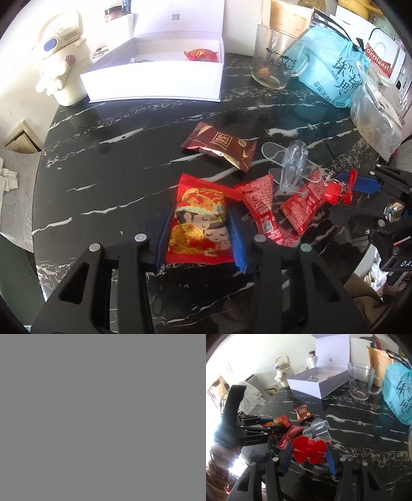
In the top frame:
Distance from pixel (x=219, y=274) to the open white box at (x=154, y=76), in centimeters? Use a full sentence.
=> Pixel (x=219, y=274) lies at a distance from the open white box at (x=154, y=76) of about 22.8 cm.
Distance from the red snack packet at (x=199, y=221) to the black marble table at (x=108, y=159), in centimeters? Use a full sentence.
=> The red snack packet at (x=199, y=221) lies at a distance from the black marble table at (x=108, y=159) of about 12.2 cm.
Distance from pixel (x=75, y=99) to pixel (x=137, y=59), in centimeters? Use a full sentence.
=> Pixel (x=75, y=99) lies at a distance from pixel (x=137, y=59) of about 18.9 cm.
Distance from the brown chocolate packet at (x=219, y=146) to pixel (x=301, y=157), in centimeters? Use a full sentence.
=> The brown chocolate packet at (x=219, y=146) lies at a distance from pixel (x=301, y=157) of about 8.5 cm.
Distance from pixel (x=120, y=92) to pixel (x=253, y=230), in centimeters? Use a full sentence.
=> Pixel (x=120, y=92) lies at a distance from pixel (x=253, y=230) of about 24.2 cm.
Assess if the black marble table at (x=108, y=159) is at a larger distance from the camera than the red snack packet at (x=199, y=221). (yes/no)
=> Yes
